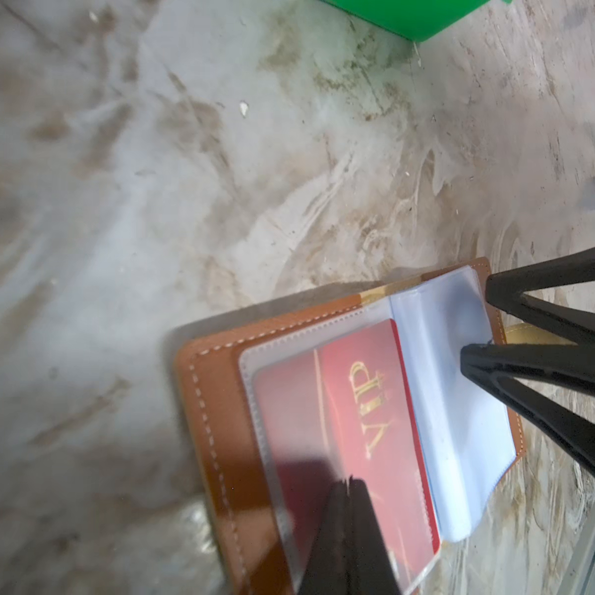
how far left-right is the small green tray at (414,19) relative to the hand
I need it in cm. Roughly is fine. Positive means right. 3
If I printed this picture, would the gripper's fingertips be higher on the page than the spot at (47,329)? no
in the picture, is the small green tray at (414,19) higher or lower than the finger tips higher
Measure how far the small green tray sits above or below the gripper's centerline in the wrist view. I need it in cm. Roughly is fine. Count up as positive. 13
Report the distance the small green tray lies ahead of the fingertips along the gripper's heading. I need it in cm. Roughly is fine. 12
